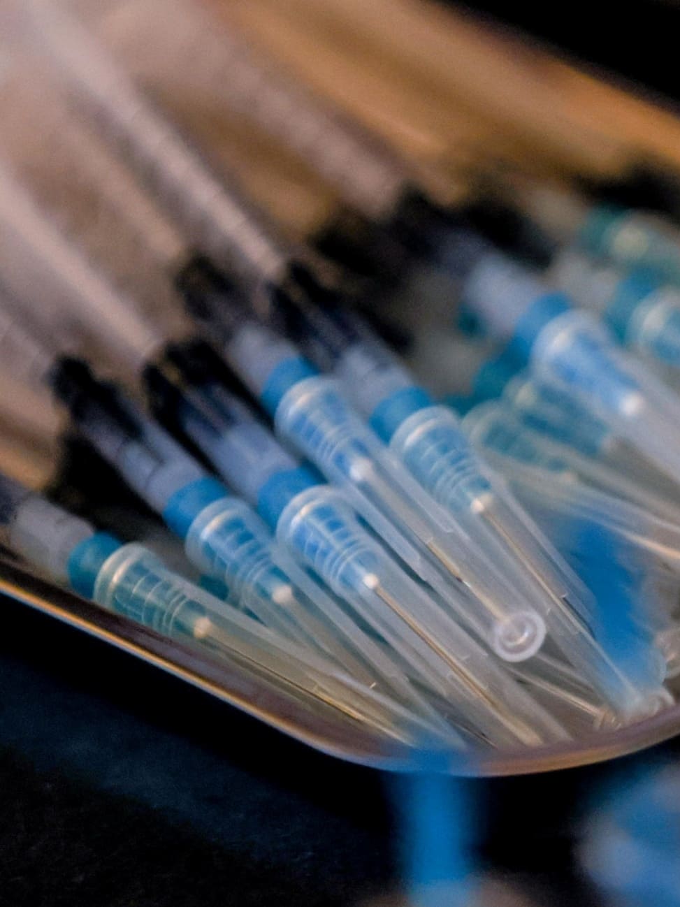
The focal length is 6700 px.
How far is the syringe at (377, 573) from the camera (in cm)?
66.7
